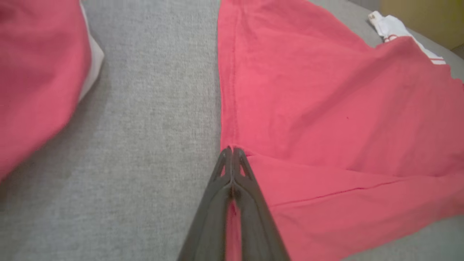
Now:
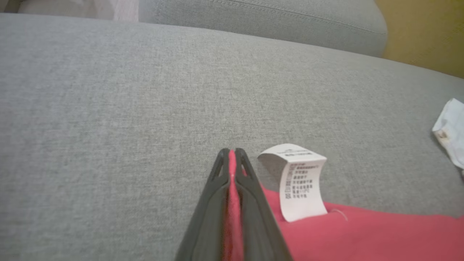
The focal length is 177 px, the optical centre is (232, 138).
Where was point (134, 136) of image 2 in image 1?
[189, 12]
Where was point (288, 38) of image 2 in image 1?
out of view
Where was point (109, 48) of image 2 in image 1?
out of view
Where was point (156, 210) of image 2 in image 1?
[207, 53]
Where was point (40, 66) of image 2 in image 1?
out of view
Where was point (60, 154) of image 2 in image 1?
[142, 12]
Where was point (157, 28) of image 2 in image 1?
out of view
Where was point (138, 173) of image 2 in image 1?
[194, 32]
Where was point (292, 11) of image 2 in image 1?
out of view
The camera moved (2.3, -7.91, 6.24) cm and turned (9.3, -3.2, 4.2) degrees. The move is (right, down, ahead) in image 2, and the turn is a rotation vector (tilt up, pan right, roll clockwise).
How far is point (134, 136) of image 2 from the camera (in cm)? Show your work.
Match in image 1: (189, 12)
Lens distortion: small
Without the rotation = (189, 12) rotated by (-9.3, 3.2, -4.2) degrees = (196, 55)
Shift in y = 55 - 136 = -81 px
Pixels from centre = 55 - 138 = -83 px
Depth = (focal length × move down - pixels from centre × move ahead) / shift = (177 × (-7.91) - (-83) × 6.24) / (-81) = (-1400.07 - (-517.92)) / (-81) = -882.15 / (-81) = 10.9 cm
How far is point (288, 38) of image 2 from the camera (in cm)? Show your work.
Match in image 1: out of view, so can't triangulate
Depth by eye ≈ 33.6 cm
